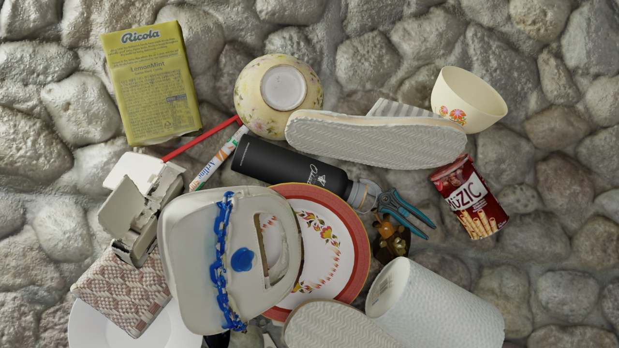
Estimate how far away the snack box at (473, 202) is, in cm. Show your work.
Edge pixels: (446, 164), (492, 234)
Physical span parallel to the image plane ≈ 13.3 cm
Span in pixels = √((492 - 446)² + (234 - 164)²) = 84 px
Focal length ≈ 440 px
Depth = focal length · physical span / span in pixels = 440 · 13.3 / 84 = 69.7 cm
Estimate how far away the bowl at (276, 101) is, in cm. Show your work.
Edge pixels: (233, 96), (323, 96)
Physical span parallel to the image plane ≈ 14.0 cm
Span in pixels = 323 - 233 = 90 px
Depth = focal length · physical span / span in pixels = 440 · 14.0 / 90 = 68.4 cm
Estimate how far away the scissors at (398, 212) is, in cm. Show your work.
Edge pixels: (360, 178), (428, 238)
Physical span parallel to the image plane ≈ 14.7 cm
Span in pixels = √((428 - 360)² + (238 - 178)²) = 91 px
Depth = focal length · physical span / span in pixels = 440 · 14.7 / 91 = 71.1 cm
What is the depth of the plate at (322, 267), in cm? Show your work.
Edge pixels: (283, 183), (283, 322)
Physical span parallel to the image plane ≈ 21.7 cm
Span in pixels = 322 - 183 = 139 px
Depth = focal length · physical span / span in pixels = 440 · 21.7 / 139 = 68.7 cm
